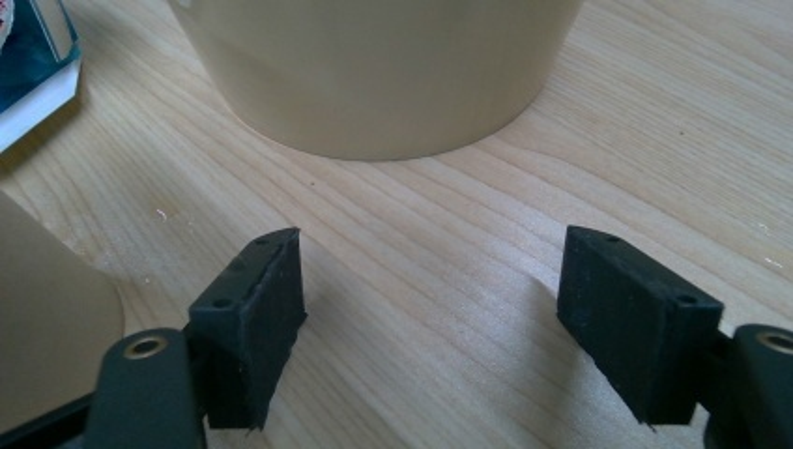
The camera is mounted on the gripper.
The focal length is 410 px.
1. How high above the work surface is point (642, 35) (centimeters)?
Approximately 0.0 centimeters
